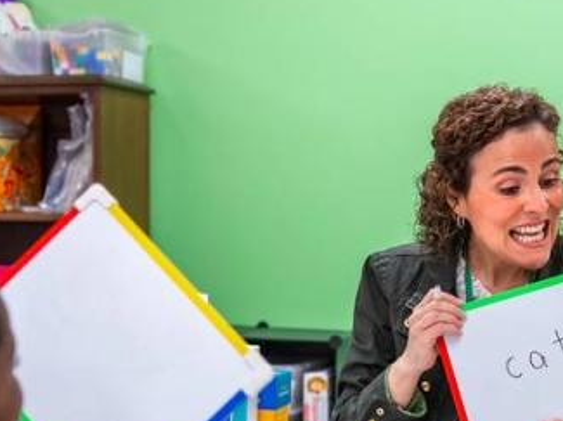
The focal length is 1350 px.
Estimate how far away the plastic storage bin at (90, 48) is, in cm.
377.0
